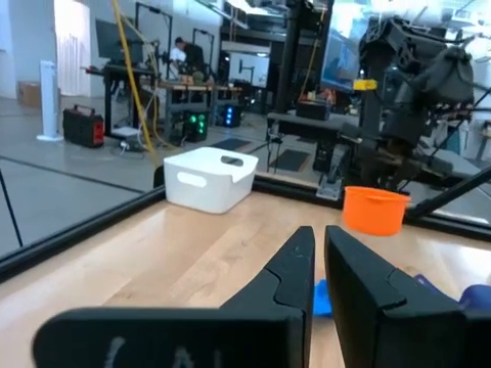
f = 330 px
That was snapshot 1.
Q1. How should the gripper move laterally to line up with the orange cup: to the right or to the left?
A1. right

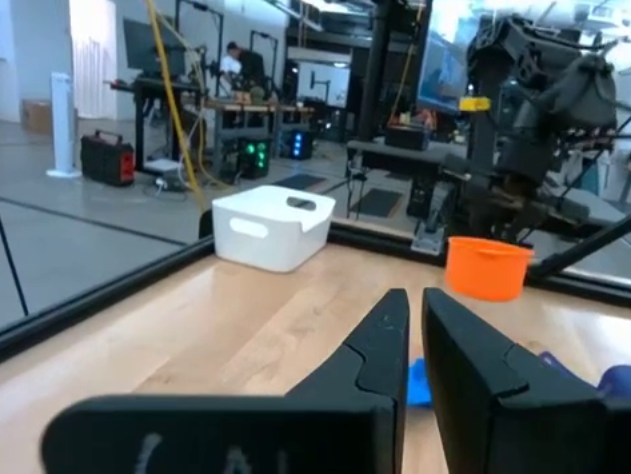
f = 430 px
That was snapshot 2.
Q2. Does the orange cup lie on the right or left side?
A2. right

